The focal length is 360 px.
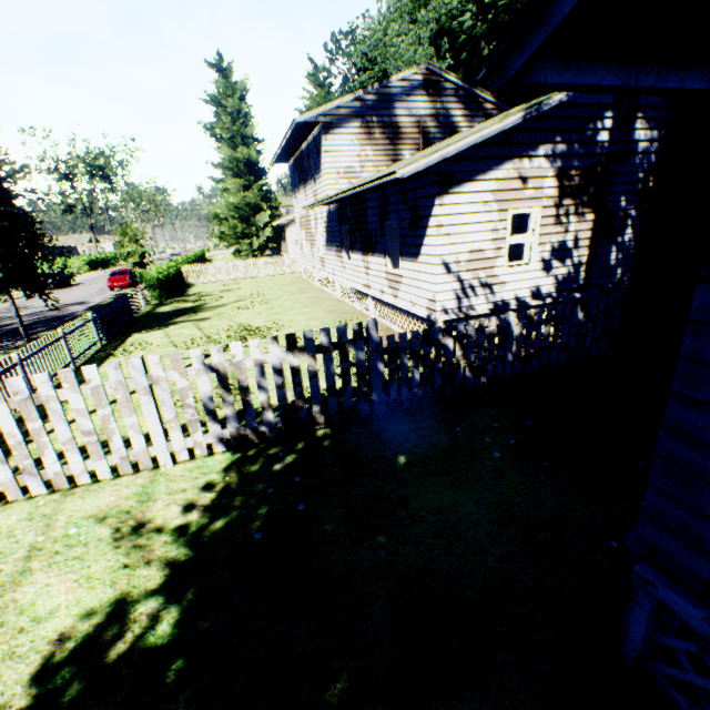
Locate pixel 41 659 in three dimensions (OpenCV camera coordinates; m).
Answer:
(-2.89, 2.81, 3.28)

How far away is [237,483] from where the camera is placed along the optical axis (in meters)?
5.40

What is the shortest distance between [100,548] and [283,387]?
3.16m

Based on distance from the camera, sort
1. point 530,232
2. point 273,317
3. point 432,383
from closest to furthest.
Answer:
point 432,383, point 273,317, point 530,232

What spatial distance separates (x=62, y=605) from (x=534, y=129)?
39.6 ft

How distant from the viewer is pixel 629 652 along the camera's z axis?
2.86 metres

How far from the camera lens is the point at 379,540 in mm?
4215

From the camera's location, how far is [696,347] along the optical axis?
6.77 ft

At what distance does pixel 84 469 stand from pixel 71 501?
0.46 metres

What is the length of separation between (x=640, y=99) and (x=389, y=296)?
329 inches

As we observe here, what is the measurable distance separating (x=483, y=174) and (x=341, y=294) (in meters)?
10.5

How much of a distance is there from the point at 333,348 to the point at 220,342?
25.3 feet

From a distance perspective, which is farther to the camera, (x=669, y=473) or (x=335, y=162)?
(x=335, y=162)

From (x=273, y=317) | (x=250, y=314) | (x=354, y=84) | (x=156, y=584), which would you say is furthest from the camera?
(x=354, y=84)

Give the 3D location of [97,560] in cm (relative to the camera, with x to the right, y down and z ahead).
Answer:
(-310, 247, 426)

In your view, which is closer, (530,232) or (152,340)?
(152,340)

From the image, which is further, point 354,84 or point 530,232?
point 354,84

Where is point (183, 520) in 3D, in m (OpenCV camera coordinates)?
(-2.30, 2.22, 4.76)

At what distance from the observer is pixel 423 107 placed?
17.2 m

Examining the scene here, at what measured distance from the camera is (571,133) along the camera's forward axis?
9.01 m

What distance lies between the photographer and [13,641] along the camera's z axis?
3.45 metres

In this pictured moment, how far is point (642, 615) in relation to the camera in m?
2.69

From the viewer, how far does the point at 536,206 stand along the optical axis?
932 cm
